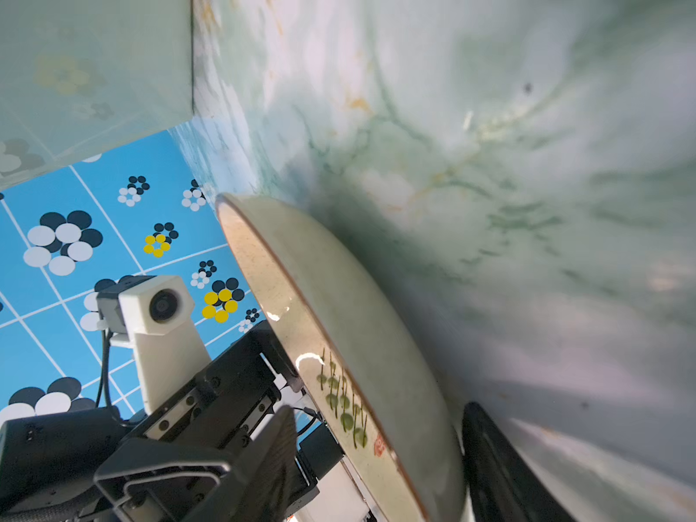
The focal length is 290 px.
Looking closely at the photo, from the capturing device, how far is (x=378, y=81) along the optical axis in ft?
0.21

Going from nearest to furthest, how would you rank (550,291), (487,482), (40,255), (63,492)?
(550,291) → (487,482) → (63,492) → (40,255)

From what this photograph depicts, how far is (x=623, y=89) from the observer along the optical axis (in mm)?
31

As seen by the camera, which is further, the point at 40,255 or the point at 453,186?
the point at 40,255

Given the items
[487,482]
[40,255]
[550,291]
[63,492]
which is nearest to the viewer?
[550,291]

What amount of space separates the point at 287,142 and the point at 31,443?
25.7 centimetres

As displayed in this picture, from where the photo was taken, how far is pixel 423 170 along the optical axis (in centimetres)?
6.6

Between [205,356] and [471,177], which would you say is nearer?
[471,177]

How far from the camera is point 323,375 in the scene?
19.0cm

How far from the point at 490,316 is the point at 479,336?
1.0 cm

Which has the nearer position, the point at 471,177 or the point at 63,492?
the point at 471,177

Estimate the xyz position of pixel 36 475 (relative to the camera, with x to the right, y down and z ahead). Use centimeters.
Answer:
(-19.6, 12.7, 21.0)

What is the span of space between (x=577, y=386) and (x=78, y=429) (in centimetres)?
31.2

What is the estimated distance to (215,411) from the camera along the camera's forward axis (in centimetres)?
23.0

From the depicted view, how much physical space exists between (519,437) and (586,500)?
0.02 metres

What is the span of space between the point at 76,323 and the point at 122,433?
51.8 centimetres

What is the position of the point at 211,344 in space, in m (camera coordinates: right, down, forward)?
(-0.315, 0.183, 0.725)

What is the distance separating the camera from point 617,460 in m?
0.06

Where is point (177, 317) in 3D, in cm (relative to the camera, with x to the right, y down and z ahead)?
(-11.8, 3.7, 21.9)

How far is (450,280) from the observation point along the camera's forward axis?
0.08 metres

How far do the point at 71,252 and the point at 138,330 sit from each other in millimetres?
578

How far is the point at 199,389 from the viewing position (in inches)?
9.19

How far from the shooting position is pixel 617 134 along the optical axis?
3.4 cm
